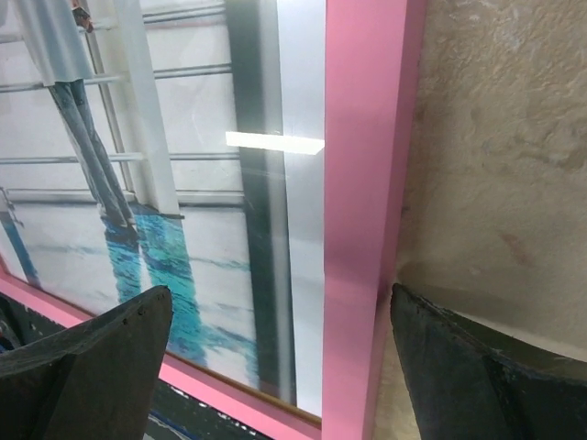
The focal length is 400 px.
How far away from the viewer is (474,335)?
0.093 m

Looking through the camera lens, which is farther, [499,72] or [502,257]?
[502,257]

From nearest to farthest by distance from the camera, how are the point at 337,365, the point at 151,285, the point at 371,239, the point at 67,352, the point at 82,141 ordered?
the point at 67,352, the point at 371,239, the point at 337,365, the point at 82,141, the point at 151,285

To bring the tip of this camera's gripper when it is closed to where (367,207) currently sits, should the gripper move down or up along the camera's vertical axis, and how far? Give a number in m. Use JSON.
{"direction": "up", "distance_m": 0.032}

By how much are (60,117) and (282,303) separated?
141 millimetres

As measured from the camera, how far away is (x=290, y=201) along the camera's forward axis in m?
0.147

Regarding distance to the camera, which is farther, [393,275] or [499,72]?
[393,275]

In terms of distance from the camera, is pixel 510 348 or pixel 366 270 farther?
pixel 366 270

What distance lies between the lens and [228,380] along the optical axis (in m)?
0.236

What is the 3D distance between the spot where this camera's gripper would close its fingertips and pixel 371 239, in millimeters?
43

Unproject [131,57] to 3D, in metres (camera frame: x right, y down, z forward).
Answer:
(-0.062, -0.062, 0.151)

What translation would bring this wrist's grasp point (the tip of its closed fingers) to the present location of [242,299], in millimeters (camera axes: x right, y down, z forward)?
(-19, 10, 43)

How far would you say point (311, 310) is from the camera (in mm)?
171

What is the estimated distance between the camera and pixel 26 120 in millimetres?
210

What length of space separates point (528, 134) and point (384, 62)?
4.3 cm

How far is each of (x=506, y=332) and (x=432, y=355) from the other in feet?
0.162

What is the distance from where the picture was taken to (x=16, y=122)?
216 mm

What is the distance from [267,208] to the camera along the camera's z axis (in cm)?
15.4

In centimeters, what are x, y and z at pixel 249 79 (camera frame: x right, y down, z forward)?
(-1.4, -4.6, 12.9)

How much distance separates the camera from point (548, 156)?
0.107 metres

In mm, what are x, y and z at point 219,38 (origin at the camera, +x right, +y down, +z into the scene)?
(-24, -58, 128)

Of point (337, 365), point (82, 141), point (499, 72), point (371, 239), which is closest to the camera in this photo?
point (499, 72)

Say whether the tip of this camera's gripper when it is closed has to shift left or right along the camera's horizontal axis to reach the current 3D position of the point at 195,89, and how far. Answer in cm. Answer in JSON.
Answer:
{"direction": "left", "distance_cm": 3.0}

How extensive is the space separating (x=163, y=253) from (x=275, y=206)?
0.277 ft

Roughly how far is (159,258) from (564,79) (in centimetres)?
18.6

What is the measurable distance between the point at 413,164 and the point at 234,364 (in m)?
0.157

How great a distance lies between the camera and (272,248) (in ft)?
0.537
